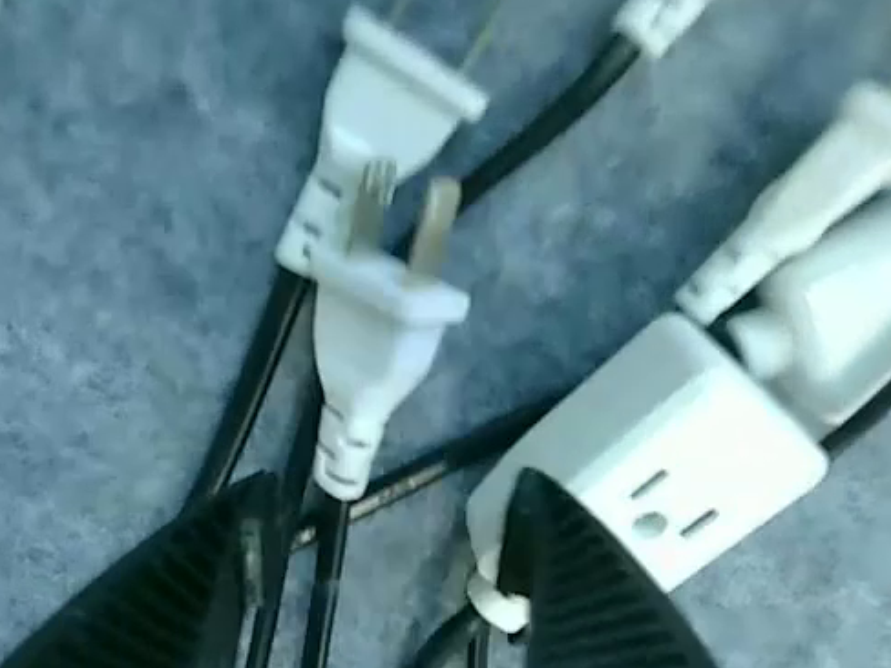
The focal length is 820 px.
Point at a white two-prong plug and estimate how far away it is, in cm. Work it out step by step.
Pixel: (384, 314)
Edge pixels: (314, 331), (444, 331)
Span in pixels = 444 - 314 = 130 px
Real span ≈ 2.0 cm
Distance from the camera = focal length · real span / span in pixels = 820 · 2.0 / 130 = 12.6 cm
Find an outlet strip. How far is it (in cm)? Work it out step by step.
Pixel: (672, 446)
Edge pixels: (551, 414), (692, 574)
Span in pixels = √((692 - 551)² + (574 - 414)²) = 213 px
Real span ≈ 3.2 cm
Distance from the camera = focal length · real span / span in pixels = 820 · 3.2 / 213 = 12.3 cm
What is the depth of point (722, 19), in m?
0.13
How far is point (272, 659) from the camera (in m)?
0.16
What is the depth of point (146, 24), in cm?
12.5
